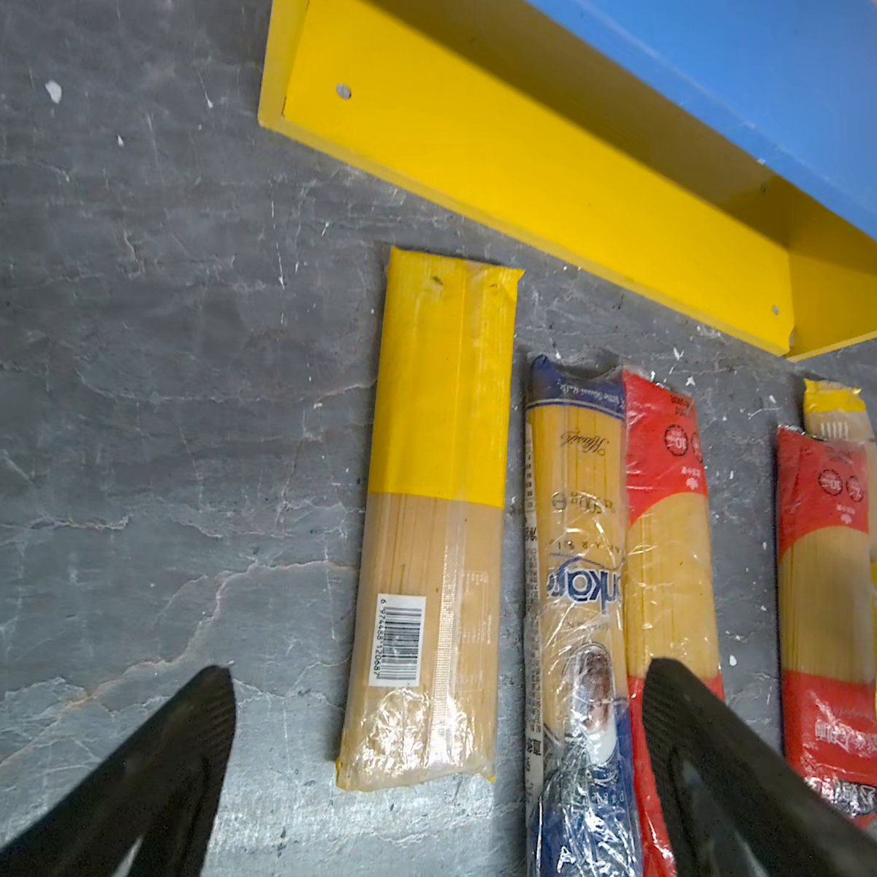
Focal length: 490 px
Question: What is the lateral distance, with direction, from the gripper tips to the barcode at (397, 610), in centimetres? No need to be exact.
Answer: Left by 2 cm

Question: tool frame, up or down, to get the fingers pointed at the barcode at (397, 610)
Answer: Down

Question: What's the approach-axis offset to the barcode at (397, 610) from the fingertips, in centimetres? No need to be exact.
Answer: 11 cm

